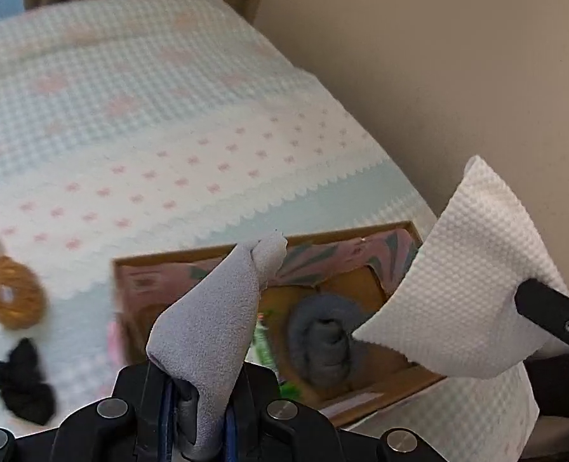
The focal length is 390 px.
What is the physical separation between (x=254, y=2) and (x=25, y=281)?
0.85m

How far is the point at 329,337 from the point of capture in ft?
1.15

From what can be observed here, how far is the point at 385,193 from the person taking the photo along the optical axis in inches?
23.13

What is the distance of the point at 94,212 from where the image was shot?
1.317 ft

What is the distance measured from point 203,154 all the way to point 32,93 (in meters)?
0.27

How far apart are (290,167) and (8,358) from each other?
16.44 inches

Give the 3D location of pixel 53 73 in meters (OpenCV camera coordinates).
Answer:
(-0.331, -0.242, 0.476)

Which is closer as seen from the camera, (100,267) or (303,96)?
(100,267)

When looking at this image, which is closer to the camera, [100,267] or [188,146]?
[100,267]

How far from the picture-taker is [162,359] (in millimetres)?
94

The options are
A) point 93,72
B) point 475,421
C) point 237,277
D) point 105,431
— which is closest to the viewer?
point 105,431

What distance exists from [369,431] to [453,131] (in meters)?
0.53

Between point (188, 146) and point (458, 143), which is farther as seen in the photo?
point (458, 143)

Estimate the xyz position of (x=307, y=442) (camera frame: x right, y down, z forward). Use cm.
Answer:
(0.6, 4.0, 6.8)

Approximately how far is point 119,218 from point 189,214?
8.1cm

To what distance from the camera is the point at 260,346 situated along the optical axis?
34.6cm

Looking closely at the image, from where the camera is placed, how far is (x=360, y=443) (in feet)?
0.25

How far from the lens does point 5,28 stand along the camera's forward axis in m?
0.45

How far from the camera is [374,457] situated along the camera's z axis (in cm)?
7.0

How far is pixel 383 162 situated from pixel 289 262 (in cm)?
32.4

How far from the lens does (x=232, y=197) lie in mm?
477

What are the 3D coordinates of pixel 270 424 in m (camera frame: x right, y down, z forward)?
(-0.001, 0.040, 0.075)

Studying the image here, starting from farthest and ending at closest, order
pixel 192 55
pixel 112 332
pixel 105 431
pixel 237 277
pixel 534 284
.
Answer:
pixel 192 55 → pixel 112 332 → pixel 534 284 → pixel 237 277 → pixel 105 431
